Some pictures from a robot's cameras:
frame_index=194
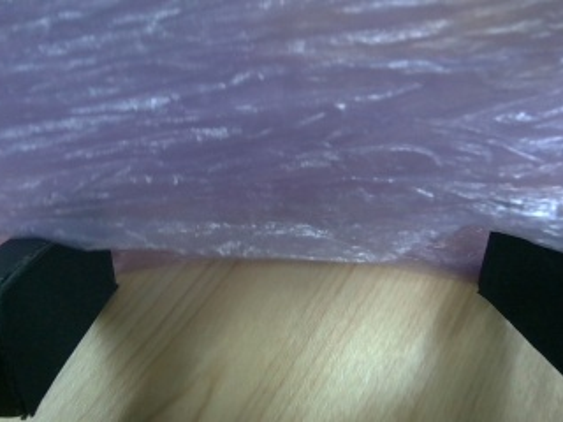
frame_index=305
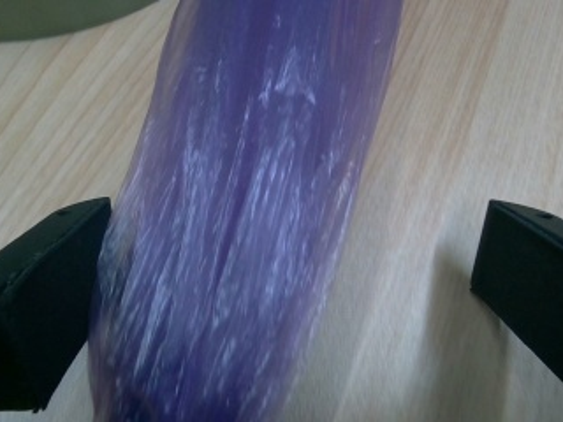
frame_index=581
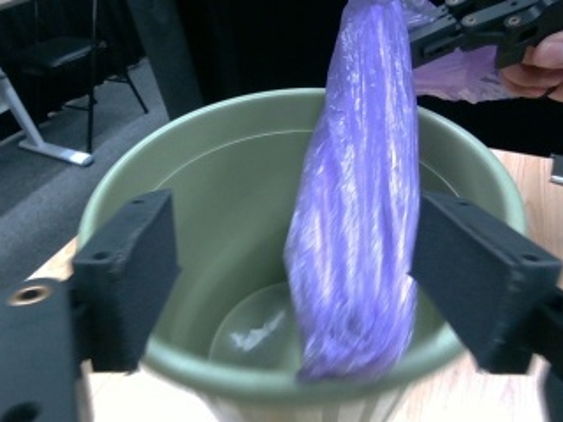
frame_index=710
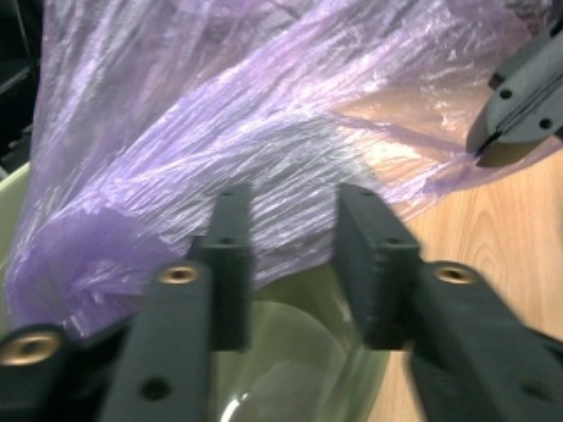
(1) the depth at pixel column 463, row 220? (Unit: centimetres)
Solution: ~35.4 cm
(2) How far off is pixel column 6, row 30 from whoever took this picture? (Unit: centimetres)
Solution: ~179.1 cm
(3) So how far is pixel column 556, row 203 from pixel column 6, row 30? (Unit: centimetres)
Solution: ~232.0 cm
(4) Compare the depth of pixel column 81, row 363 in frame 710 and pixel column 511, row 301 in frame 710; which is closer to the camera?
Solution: pixel column 81, row 363 in frame 710
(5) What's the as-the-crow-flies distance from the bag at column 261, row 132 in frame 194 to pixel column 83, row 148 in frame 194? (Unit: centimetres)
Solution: ~4.7 cm
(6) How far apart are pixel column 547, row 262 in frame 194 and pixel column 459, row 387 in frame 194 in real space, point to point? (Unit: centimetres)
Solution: ~3.7 cm
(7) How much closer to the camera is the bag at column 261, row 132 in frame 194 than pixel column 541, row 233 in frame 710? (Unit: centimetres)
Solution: 22.8 cm
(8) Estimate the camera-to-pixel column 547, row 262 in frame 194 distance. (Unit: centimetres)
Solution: ~7.0 cm
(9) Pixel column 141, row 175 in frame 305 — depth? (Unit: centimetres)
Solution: ~9.1 cm
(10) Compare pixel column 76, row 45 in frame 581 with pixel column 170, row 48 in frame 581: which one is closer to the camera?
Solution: pixel column 170, row 48 in frame 581
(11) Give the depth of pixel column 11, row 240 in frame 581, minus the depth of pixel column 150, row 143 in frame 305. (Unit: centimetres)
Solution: 132.1 cm
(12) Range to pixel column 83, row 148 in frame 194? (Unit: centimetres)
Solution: ~9.9 cm
